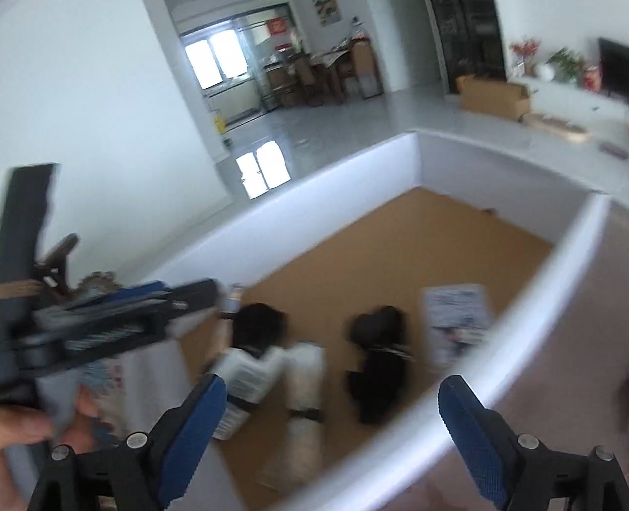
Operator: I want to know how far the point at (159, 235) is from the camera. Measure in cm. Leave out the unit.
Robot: 199.8
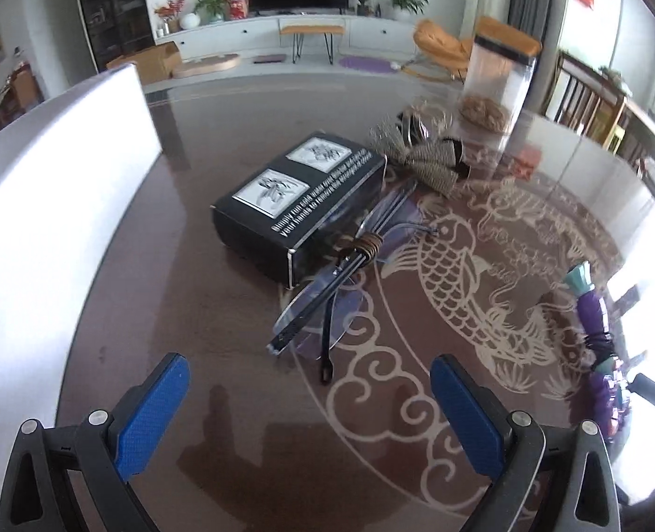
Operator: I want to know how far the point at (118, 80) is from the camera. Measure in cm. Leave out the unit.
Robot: 15.6
